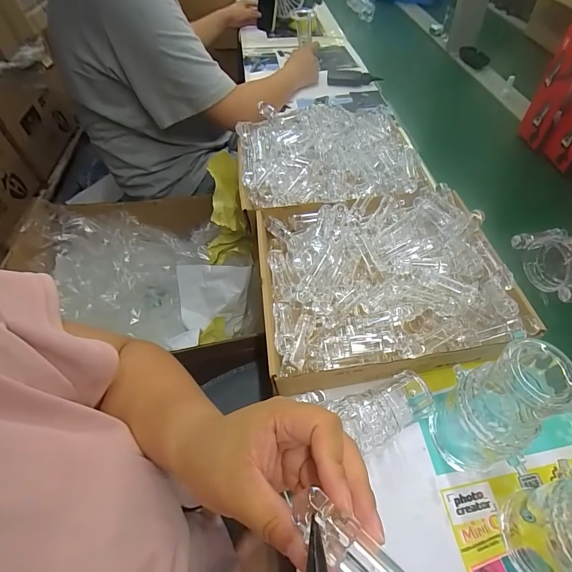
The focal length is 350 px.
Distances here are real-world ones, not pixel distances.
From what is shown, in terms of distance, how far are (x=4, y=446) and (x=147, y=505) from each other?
105 millimetres

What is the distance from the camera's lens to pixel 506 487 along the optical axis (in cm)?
31.7

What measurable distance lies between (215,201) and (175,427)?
528 millimetres

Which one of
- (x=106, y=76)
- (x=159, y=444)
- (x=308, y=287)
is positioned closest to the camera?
(x=159, y=444)

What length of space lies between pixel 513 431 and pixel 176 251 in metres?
0.715

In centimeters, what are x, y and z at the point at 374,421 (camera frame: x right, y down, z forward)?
(8.9, 13.3, 32.8)

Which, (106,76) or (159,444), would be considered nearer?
(159,444)

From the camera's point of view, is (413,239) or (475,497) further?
(413,239)

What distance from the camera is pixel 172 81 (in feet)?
2.298

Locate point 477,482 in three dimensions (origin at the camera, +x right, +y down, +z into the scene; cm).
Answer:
(19.6, 20.0, 32.6)

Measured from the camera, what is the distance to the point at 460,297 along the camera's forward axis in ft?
1.312

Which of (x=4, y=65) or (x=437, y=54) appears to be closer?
(x=437, y=54)

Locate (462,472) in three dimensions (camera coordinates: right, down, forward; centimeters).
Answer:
(18.4, 19.3, 33.3)

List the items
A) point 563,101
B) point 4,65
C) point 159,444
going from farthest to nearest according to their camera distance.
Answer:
point 4,65
point 563,101
point 159,444

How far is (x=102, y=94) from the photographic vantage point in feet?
2.604

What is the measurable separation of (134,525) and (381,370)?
0.824 feet

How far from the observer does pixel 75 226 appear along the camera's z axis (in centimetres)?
75.1

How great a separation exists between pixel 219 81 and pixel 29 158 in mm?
1485

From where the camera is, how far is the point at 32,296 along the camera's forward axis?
0.287 metres

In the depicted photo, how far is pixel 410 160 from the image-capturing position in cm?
56.9

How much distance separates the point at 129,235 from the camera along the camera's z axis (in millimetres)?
783

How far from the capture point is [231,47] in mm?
1408

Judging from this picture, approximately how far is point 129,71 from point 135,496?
745 millimetres
